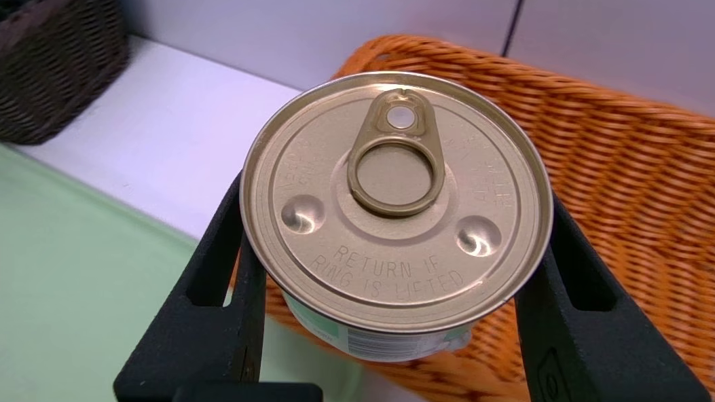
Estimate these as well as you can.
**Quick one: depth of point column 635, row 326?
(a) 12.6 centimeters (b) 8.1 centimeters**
(b)

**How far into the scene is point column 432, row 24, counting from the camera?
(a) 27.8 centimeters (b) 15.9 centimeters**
(a)

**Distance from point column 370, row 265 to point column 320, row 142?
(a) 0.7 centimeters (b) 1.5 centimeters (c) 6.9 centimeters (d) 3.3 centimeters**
(d)

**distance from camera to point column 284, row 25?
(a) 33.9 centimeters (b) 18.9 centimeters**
(a)

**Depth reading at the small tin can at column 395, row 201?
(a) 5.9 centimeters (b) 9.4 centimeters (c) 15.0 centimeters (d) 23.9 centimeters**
(b)

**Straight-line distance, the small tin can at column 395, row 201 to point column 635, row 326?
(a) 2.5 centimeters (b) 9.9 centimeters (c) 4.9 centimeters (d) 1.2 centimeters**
(c)

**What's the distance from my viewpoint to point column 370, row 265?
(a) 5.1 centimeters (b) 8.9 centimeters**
(b)

